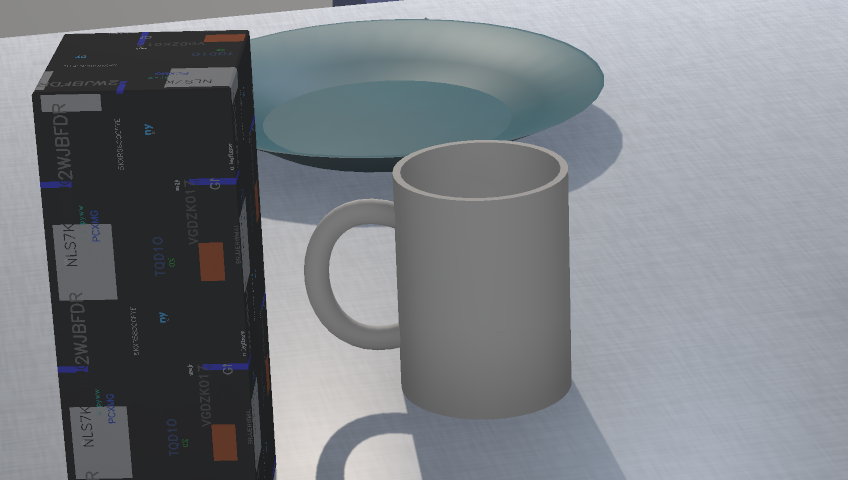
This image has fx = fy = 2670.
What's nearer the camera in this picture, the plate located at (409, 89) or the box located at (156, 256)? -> The box
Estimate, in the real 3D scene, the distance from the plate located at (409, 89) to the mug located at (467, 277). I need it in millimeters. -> 403 millimetres
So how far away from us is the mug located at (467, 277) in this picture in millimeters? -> 1024 millimetres
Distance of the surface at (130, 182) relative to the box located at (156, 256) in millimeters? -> 28 millimetres
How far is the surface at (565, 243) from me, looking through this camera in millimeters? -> 1043 millimetres
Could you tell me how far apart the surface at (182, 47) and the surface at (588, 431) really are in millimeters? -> 228 millimetres
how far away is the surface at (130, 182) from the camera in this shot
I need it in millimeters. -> 901 millimetres
